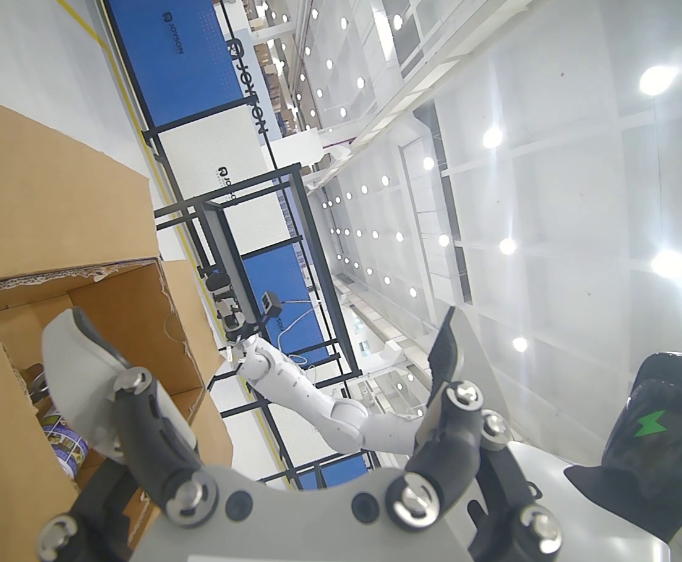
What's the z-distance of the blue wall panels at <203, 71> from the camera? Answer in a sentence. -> As far as I can tell, the blue wall panels at <203, 71> are 2.63 m from the camera.
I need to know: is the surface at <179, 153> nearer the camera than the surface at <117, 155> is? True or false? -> False.
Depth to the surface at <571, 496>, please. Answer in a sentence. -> The range from the camera to the surface at <571, 496> is 0.40 m.
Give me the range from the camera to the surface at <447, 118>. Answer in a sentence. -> Along the camera's viewing axis, the surface at <447, 118> is 5.11 m out.
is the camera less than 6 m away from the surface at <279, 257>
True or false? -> True.
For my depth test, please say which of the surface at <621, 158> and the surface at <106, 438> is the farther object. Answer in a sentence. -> Of the surface at <621, 158> and the surface at <106, 438>, the more distant from the viewpoint is the surface at <621, 158>.
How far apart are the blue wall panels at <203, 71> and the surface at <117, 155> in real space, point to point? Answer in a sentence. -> Between the blue wall panels at <203, 71> and the surface at <117, 155>, the distance is 1.24 m.
